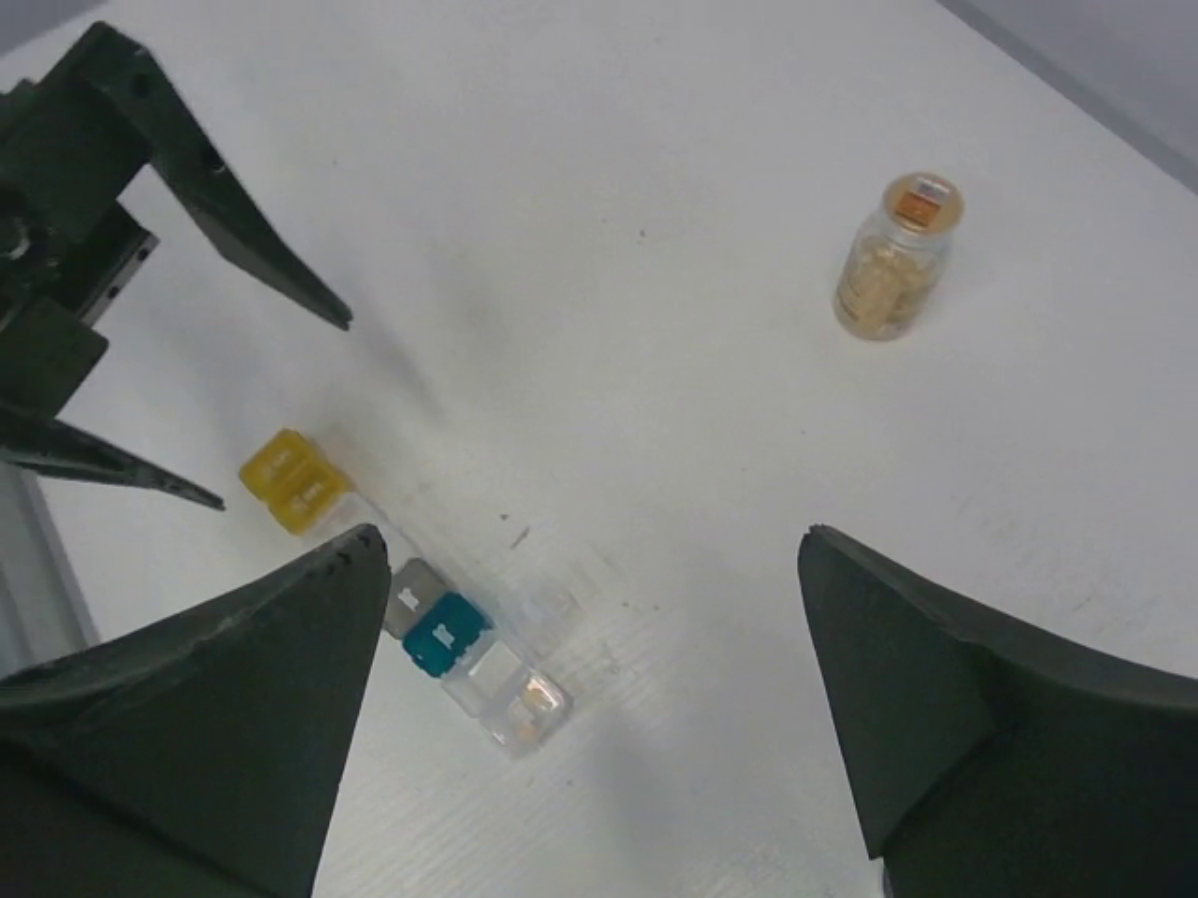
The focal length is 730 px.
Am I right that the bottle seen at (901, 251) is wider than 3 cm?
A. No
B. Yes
B.
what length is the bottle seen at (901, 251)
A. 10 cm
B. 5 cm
A.
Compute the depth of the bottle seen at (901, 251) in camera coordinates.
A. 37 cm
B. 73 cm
A.
